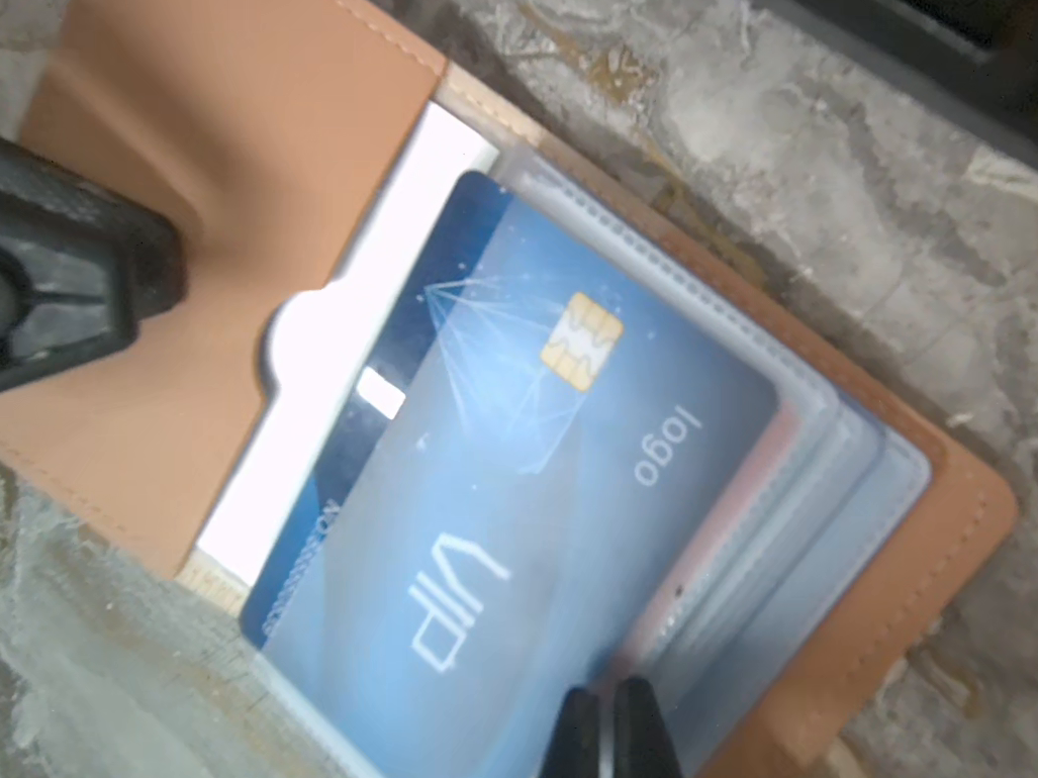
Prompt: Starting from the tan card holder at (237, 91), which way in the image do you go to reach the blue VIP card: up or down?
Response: down

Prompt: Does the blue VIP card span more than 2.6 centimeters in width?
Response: yes

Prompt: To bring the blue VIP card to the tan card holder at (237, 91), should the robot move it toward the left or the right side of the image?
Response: left

